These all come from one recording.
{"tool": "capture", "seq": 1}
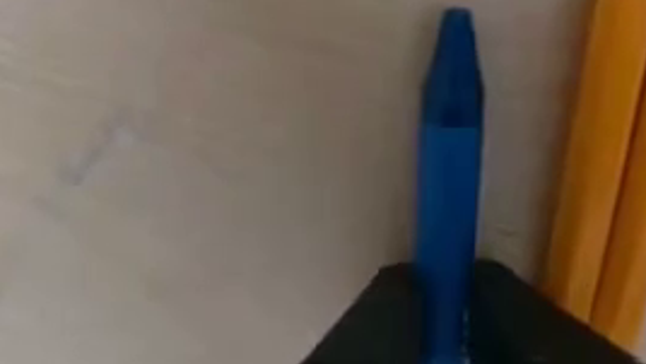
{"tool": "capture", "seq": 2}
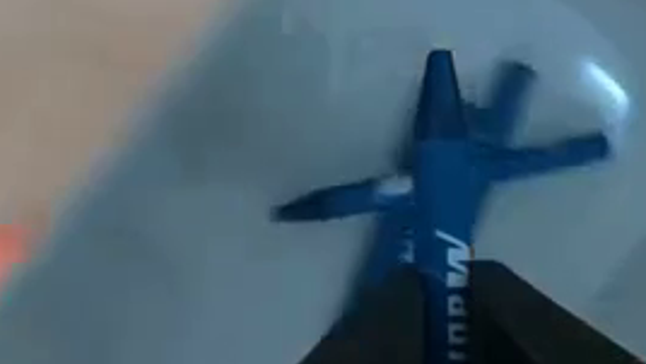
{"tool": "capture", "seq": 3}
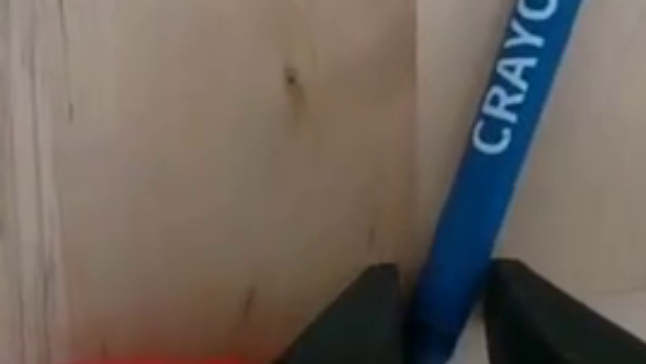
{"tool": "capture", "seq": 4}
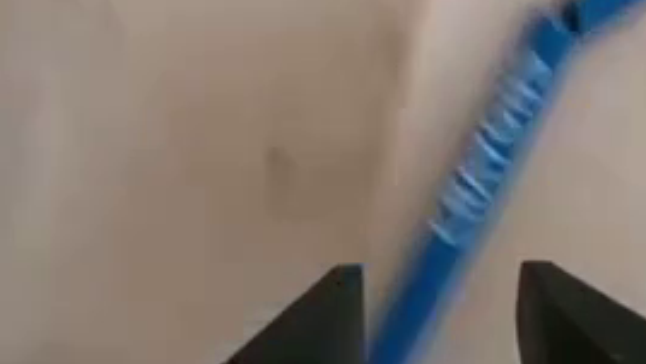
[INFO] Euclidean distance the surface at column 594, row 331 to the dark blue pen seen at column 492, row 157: 4.8 centimeters
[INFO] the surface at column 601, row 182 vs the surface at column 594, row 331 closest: The surface at column 594, row 331
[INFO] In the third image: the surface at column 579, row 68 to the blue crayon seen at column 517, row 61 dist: 0.9 centimeters
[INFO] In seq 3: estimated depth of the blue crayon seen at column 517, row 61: 8.5 centimeters
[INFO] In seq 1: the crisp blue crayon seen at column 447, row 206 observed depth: 9.0 centimeters
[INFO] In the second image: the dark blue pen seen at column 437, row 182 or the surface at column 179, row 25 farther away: The surface at column 179, row 25
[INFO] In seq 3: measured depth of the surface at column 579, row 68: 8.8 centimeters
